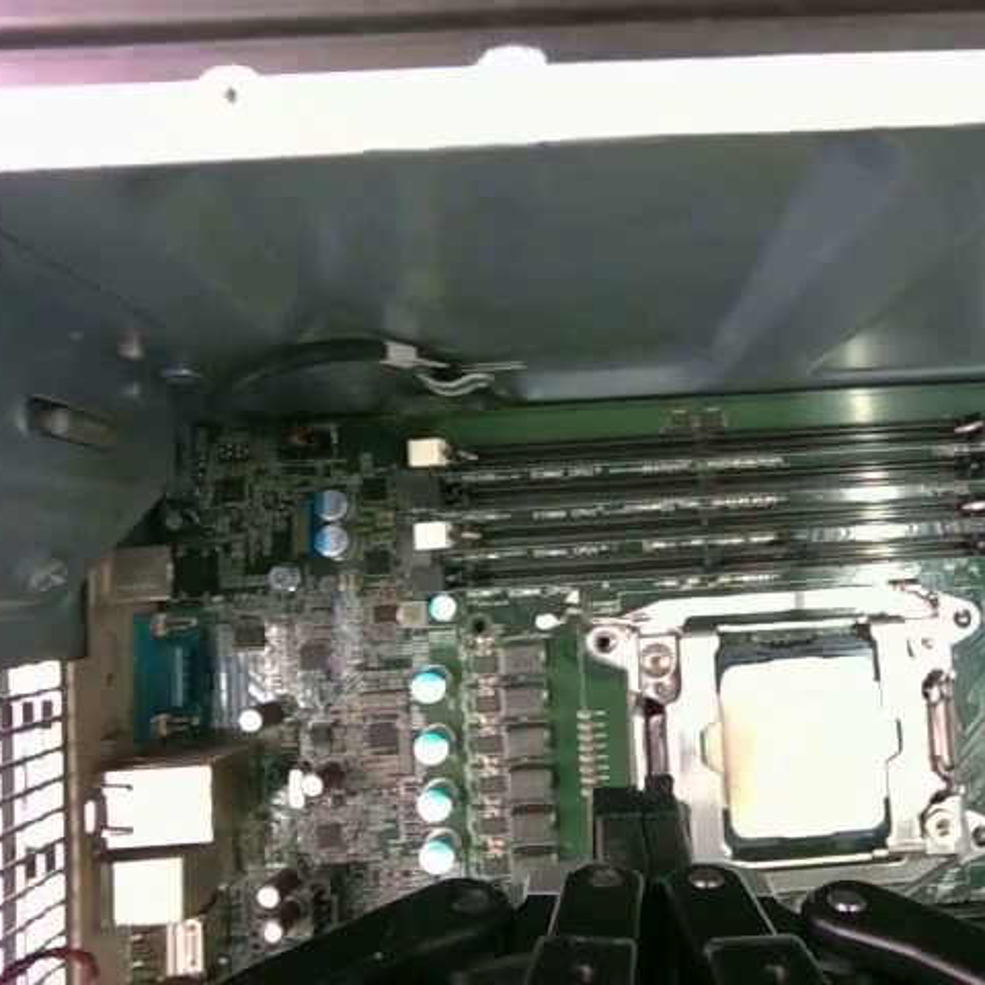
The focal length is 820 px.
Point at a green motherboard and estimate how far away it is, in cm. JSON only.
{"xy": [395, 583], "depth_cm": 21.0}
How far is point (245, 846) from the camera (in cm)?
20.4
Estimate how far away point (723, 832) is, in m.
0.20
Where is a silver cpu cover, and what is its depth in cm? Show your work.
Location: (795, 708)
Edges: (638, 752), (955, 732)
Size in pixels = sqrt((955 - 638)^2 + (752 - 732)^2) = 318 px
Actual size: about 8.1 cm
Distance = focal length * actual size / size in pixels = 820 * 8.1 / 318 = 20.9 cm
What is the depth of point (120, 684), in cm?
18.8
